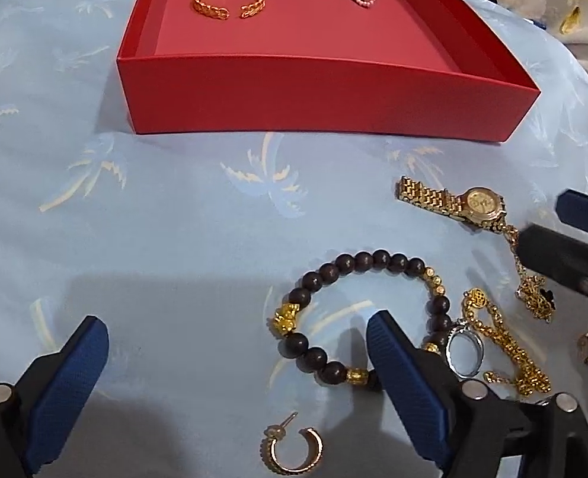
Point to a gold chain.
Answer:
[511, 349]

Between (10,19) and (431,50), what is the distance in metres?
0.377

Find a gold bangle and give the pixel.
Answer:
[227,2]

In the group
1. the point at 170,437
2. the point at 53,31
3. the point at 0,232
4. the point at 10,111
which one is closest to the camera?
the point at 170,437

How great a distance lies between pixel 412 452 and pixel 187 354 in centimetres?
8.6

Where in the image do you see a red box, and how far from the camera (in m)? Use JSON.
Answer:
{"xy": [323, 108], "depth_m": 0.174}

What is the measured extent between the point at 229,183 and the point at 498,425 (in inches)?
5.47

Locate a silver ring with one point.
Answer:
[465, 352]

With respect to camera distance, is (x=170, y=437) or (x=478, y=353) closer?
(x=170, y=437)

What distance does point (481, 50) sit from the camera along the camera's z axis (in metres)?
0.221

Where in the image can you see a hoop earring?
(290, 450)

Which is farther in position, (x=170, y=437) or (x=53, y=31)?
(x=53, y=31)

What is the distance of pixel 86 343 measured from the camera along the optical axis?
0.089 meters

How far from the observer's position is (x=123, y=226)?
0.137 meters

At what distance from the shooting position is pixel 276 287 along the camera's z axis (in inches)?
5.32

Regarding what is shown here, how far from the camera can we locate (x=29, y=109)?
0.169 meters

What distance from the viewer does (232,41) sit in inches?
8.73

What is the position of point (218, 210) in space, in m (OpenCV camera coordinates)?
(-0.032, -0.012, 0.150)

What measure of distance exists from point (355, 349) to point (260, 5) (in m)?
0.257

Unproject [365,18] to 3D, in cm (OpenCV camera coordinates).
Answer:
(6.8, -18.4, 26.6)

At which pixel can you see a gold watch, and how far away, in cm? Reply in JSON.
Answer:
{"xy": [478, 203], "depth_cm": 16.9}

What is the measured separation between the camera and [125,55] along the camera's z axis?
13.9 centimetres

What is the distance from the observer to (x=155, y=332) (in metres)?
0.116
